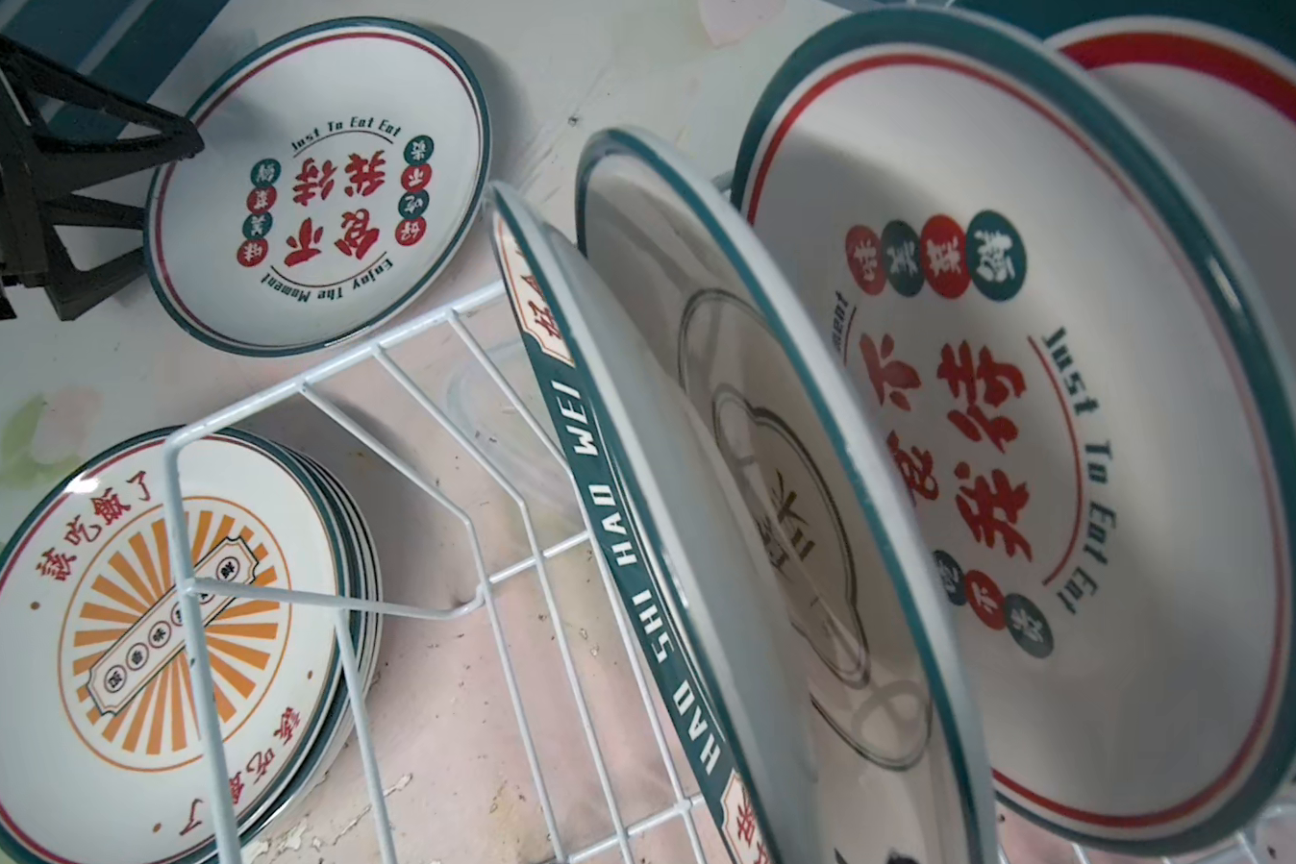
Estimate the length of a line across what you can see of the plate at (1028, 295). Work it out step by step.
True size ≈ 14.5 cm
Edges: (891, 9), (1248, 820)
Size in the image = √((1248 − 891)² + (820 − 9)²) = 886 px
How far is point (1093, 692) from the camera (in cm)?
14.3
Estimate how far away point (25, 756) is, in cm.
27.7
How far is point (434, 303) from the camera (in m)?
0.346
